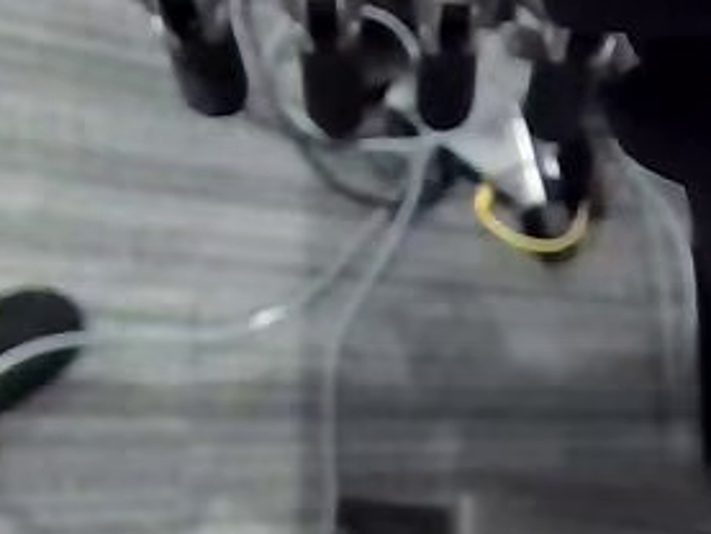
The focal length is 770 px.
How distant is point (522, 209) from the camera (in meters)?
0.718

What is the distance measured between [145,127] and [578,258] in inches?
17.20

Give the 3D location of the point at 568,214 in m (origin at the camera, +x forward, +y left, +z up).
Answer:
(0.731, -0.207, 0.050)

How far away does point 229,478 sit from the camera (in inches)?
23.61

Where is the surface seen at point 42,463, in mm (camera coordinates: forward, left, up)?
(551, 219, -139)

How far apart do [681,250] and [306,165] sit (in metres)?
0.442

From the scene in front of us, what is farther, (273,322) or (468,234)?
(468,234)

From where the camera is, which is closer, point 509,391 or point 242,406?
point 242,406

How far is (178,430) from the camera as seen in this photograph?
59.2 cm

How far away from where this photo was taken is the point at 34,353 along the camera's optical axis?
21.95 inches

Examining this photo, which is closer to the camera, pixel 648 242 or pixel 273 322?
pixel 273 322

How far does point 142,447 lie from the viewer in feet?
1.900

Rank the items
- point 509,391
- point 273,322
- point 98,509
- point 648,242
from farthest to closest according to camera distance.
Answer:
point 648,242 → point 509,391 → point 273,322 → point 98,509

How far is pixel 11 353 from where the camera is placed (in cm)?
55.0

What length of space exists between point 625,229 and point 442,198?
223mm

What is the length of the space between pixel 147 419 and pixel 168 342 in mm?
60

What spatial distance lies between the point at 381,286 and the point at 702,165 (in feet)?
2.016

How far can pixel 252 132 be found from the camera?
66.0 centimetres

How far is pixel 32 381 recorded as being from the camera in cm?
55.6

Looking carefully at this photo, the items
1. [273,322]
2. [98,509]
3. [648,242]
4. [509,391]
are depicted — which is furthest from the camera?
[648,242]

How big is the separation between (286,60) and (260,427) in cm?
31.7

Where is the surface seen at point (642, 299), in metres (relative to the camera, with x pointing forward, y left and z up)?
(0.801, -0.308, -0.034)

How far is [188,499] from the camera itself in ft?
1.921
